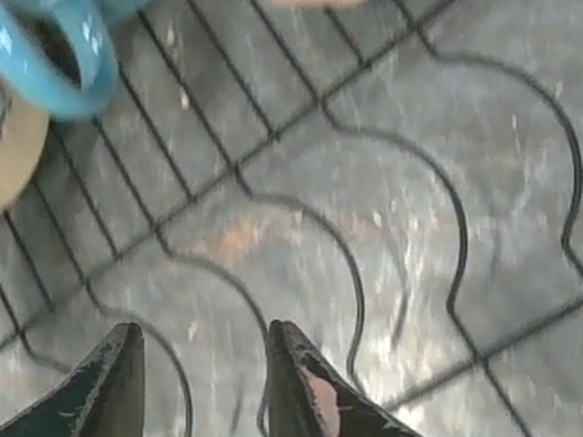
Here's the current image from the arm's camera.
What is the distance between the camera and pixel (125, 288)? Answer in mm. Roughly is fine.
296 mm.
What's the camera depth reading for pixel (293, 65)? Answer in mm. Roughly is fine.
273 mm.
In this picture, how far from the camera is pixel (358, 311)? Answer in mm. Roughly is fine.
261 mm.
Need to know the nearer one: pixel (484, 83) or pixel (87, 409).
Pixel (87, 409).
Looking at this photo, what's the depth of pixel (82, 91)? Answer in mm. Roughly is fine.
231 mm.
